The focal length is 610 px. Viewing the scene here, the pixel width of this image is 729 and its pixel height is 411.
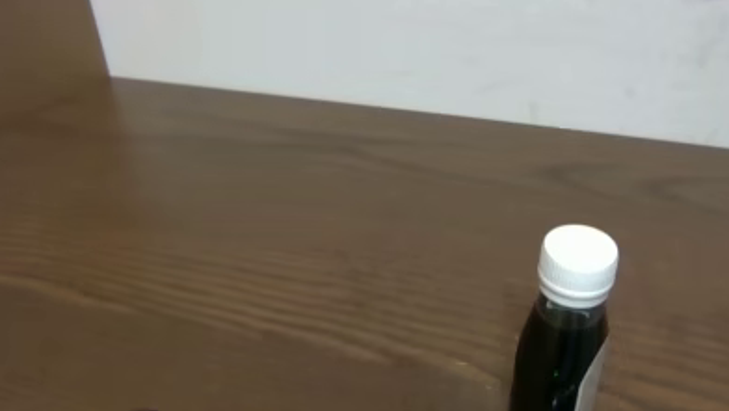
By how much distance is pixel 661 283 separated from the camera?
37.5 centimetres

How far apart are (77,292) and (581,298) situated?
1.048 feet

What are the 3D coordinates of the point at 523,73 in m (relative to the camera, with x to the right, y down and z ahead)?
(0.156, -0.129, 0.577)

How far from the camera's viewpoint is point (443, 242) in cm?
42.9

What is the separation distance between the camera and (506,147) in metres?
0.557

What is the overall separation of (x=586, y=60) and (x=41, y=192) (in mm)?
483

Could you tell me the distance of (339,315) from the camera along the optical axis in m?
0.370

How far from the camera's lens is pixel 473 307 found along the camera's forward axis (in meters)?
0.367

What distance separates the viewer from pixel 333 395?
0.315 meters

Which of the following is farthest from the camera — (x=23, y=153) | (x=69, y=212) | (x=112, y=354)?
(x=23, y=153)

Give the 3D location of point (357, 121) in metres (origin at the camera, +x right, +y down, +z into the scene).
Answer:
(-0.004, -0.084, 0.620)

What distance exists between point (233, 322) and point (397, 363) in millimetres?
104

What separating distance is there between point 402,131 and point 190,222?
0.226m

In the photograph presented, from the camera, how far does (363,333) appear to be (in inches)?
13.91

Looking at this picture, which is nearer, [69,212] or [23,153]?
[69,212]

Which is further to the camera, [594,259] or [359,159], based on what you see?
[359,159]

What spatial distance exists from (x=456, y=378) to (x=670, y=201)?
0.861 ft

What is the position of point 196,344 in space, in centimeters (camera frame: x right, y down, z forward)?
(-9.4, 8.0, 35.6)

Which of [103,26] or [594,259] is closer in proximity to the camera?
[594,259]

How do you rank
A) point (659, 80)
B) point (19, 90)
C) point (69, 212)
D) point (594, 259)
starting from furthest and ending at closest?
1. point (19, 90)
2. point (659, 80)
3. point (69, 212)
4. point (594, 259)

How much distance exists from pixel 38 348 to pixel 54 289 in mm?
55

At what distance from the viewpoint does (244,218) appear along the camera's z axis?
0.470 m

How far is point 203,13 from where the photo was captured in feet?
2.224
